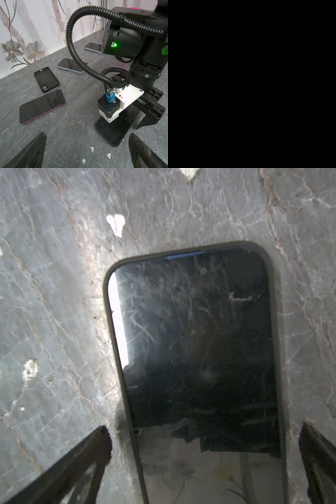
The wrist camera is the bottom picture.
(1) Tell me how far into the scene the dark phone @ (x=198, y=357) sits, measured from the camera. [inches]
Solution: 3.4 in
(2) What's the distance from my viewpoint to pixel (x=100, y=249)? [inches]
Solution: 3.9 in
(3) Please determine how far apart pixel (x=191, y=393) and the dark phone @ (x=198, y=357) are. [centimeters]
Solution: 1.7 cm
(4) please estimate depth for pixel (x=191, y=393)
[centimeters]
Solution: 9.0 cm
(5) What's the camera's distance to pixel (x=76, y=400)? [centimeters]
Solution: 11.3 cm
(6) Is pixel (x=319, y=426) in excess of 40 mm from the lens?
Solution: yes
